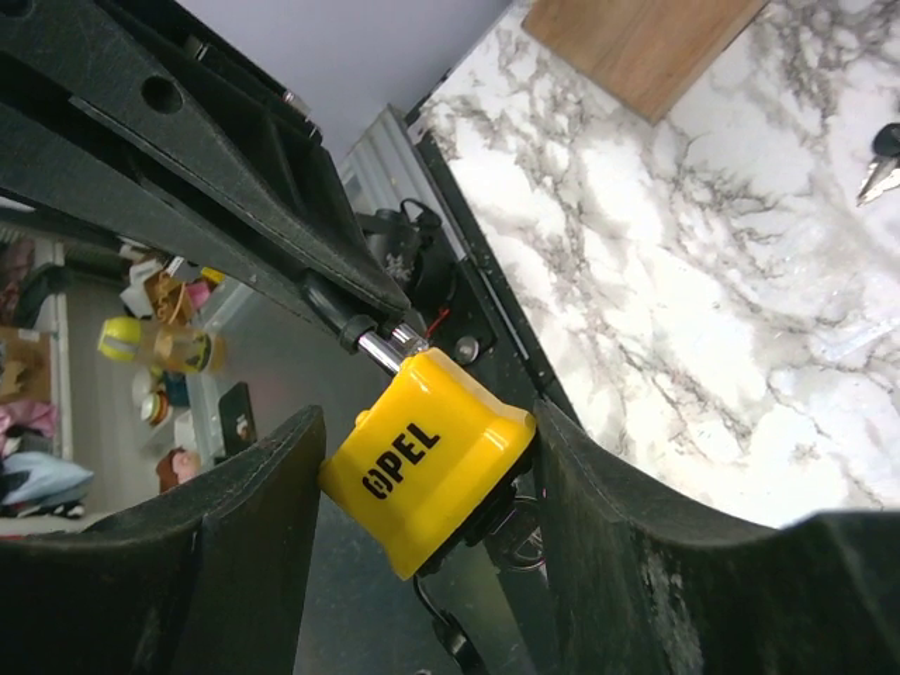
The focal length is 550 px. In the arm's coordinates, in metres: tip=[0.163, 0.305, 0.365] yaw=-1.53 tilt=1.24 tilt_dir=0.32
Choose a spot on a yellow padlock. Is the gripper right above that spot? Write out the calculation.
Yellow padlock: pixel (429, 471)
Where the gripper would land: (431, 413)
Offset right in the picture ≈ 0.012 m
Offset up in the picture ≈ -0.017 m
Picture right, in the arm's axes = (cos(yaw), sin(yaw)) = (cos(-1.53), sin(-1.53)) = (0.041, -0.999)
Picture up, in the arm's axes = (-sin(yaw), cos(yaw)) = (0.999, 0.041)
Move = offset right × picture right + offset up × picture up = 0.012 × (0.041, -0.999) + (-0.017) × (0.999, 0.041) = (-0.016, -0.013) m
New position = tip + move = (0.163, 0.305) + (-0.016, -0.013) = (0.147, 0.292) m
Length of the move = √((-0.016)² + (-0.013)²) = 0.021 m
Lined up (within 0.02 m)? 0.021 ≥ 0.02, so no
